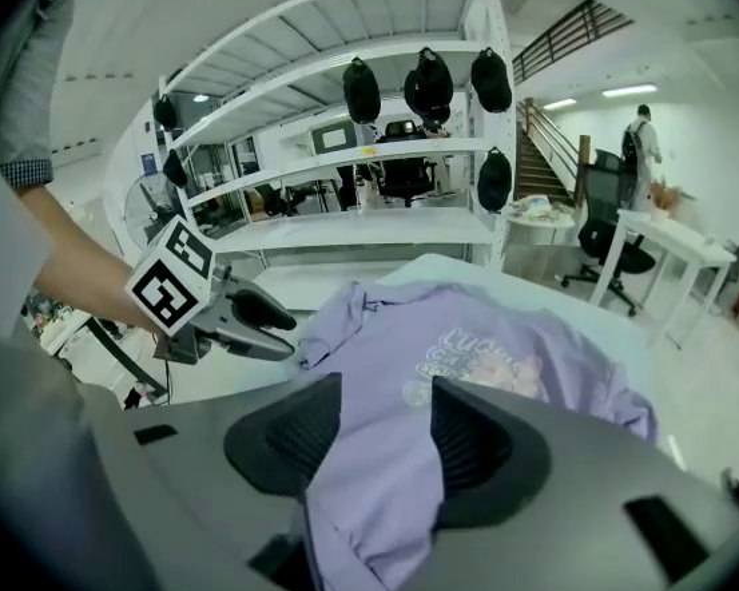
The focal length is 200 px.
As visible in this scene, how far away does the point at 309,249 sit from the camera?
183.2 centimetres

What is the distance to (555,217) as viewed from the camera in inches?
28.94

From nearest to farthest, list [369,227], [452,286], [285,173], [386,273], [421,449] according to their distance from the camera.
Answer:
1. [421,449]
2. [452,286]
3. [285,173]
4. [369,227]
5. [386,273]

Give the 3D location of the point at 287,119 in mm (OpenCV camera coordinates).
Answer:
(-626, -1264, 1122)

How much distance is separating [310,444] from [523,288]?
52.2 cm

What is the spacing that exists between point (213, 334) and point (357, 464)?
0.208 m

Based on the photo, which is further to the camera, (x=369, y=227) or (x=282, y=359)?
(x=369, y=227)

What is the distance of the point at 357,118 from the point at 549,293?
909 millimetres

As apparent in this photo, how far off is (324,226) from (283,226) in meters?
0.372

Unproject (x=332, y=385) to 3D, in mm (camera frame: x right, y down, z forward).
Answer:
(-19, 44, 95)

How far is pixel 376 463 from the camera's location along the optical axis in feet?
0.623

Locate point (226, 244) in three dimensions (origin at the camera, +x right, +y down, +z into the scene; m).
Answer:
(-1.023, -0.348, 1.258)

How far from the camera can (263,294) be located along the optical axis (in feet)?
0.904

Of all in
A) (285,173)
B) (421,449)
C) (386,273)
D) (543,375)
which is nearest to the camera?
(421,449)

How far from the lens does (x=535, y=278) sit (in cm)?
144.8

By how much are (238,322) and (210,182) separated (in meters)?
6.176

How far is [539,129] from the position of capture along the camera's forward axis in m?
2.711

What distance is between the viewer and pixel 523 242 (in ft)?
4.455

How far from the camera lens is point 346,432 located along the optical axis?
23.2cm

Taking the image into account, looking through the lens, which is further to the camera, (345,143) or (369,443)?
(345,143)

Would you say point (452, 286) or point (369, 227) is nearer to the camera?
point (452, 286)

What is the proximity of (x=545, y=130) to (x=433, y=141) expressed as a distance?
194.06 inches

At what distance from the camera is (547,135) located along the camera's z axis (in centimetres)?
257.0
